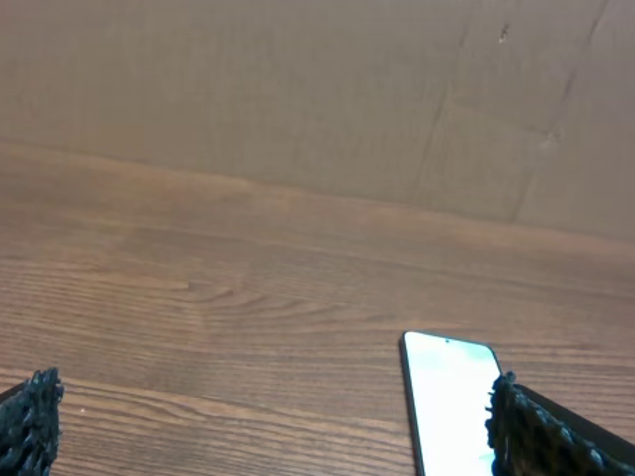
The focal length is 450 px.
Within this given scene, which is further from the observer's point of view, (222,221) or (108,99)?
(108,99)

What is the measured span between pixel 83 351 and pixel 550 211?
609mm

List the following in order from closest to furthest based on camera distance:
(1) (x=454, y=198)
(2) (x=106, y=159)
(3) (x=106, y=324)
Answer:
(3) (x=106, y=324), (2) (x=106, y=159), (1) (x=454, y=198)

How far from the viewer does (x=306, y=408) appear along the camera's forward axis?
0.301 metres

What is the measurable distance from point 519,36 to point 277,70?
28.8cm

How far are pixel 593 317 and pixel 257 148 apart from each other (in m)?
0.428

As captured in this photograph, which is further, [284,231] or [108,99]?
[108,99]

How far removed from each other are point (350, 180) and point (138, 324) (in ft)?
1.218

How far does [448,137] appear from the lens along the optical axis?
0.604 m

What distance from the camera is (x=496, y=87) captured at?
0.577 meters

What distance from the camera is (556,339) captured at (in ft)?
1.398

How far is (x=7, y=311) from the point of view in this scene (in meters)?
0.323

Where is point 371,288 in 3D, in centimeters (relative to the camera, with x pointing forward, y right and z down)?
(44.4, 5.1, 4.8)

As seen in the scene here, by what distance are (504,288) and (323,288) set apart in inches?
7.83

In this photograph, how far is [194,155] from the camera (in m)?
0.607

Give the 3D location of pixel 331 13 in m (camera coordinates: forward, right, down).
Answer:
(0.534, 0.015, -0.262)

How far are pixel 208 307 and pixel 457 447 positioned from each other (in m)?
0.209

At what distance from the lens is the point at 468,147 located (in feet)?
2.002

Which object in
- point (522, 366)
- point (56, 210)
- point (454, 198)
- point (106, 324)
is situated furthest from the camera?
point (454, 198)

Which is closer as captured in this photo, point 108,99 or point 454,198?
point 108,99

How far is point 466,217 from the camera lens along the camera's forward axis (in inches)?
25.34

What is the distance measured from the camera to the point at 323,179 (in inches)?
24.63

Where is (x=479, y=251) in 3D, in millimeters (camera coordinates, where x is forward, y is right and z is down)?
(555, 190, 17)
